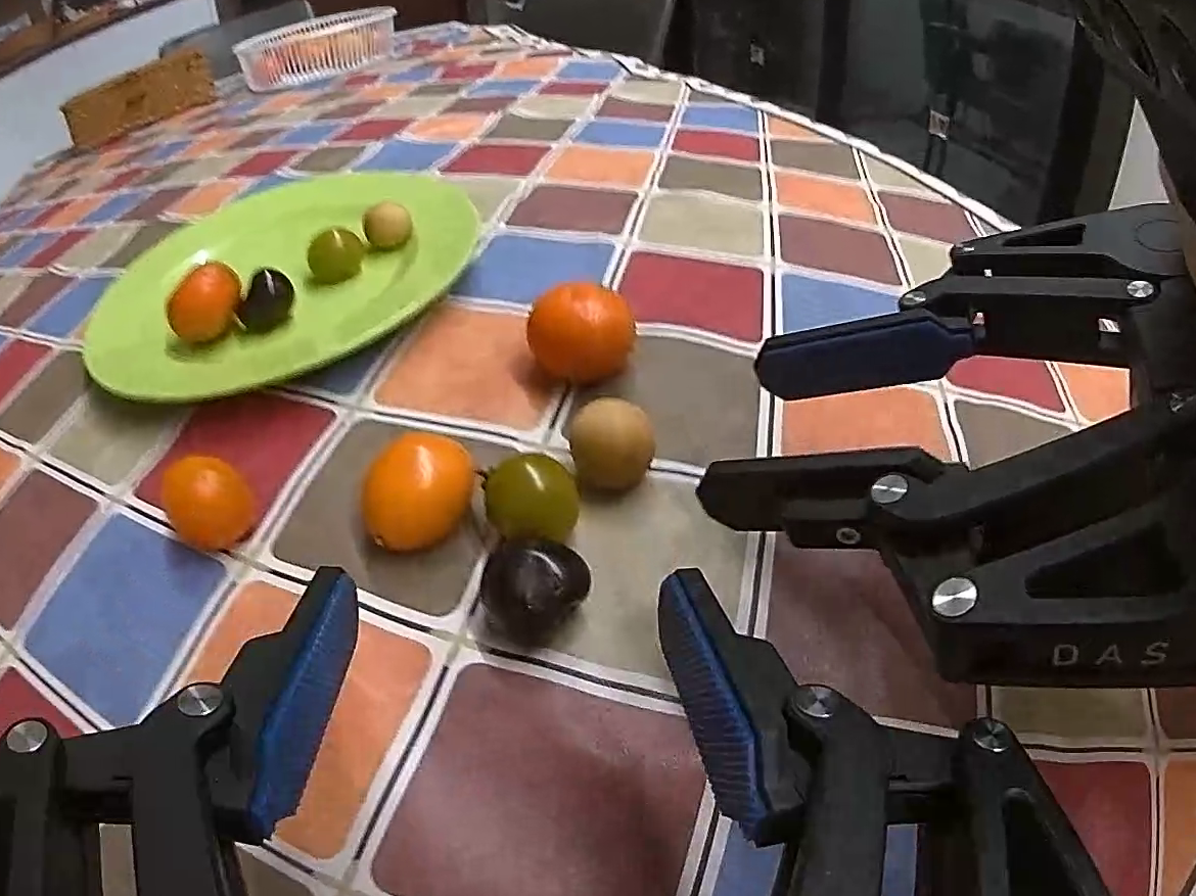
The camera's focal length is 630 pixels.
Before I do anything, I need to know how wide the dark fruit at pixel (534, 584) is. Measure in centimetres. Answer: 2.7
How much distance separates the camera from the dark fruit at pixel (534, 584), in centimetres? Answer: 15.2
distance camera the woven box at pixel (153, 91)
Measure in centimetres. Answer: 77.1
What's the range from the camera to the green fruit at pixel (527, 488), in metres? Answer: 0.174
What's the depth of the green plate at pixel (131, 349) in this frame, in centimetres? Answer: 26.9
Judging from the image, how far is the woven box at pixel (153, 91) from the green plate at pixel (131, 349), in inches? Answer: 30.8
